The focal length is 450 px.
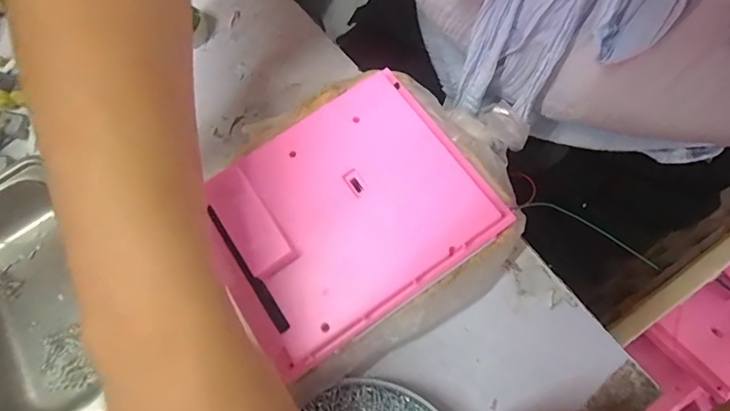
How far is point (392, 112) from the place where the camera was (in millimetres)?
279

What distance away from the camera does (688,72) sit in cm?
20.2

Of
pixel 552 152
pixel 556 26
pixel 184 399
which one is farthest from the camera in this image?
pixel 552 152

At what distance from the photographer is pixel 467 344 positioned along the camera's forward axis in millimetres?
287

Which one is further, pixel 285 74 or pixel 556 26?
pixel 285 74

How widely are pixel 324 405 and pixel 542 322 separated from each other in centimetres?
14.6

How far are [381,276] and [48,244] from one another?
252 millimetres

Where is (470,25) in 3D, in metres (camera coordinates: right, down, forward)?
(0.063, -0.107, 0.265)

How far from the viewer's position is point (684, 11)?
0.603 ft

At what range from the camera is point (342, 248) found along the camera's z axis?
255 mm

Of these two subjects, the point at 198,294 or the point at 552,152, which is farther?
the point at 552,152

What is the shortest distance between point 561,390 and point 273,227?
0.202 m

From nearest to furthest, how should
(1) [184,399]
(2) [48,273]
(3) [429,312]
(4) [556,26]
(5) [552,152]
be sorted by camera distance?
(1) [184,399], (4) [556,26], (3) [429,312], (2) [48,273], (5) [552,152]

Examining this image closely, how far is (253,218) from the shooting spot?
0.244m

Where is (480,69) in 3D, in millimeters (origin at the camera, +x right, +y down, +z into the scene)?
(73, -86, 281)

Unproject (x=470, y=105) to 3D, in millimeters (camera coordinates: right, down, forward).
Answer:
(75, -70, 315)

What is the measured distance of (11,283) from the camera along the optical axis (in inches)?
12.50

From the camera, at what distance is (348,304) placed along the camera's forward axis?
245 mm

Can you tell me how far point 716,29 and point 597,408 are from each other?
8.40 inches

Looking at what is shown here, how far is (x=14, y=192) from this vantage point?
0.317m

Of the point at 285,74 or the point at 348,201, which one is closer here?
the point at 348,201

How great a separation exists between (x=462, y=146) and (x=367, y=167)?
0.222 feet

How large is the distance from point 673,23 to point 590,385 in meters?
0.206
